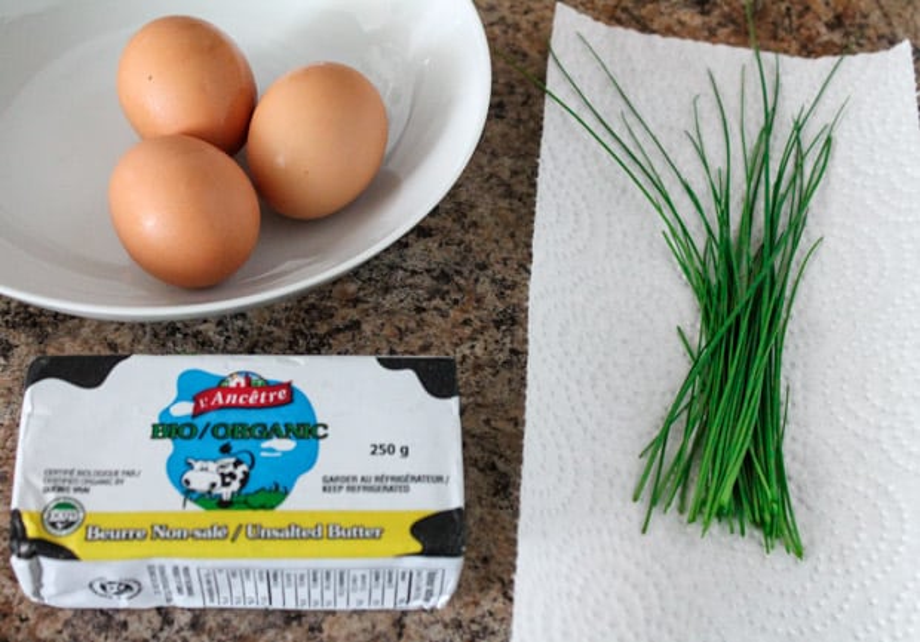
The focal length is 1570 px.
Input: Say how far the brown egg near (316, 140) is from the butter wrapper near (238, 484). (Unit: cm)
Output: 11.0cm
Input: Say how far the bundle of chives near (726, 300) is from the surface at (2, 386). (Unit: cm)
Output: 22.5cm
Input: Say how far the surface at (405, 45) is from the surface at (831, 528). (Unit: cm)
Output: 21.9cm
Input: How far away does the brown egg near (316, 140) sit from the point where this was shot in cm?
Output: 47.0cm
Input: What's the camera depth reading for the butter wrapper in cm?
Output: 42.3cm
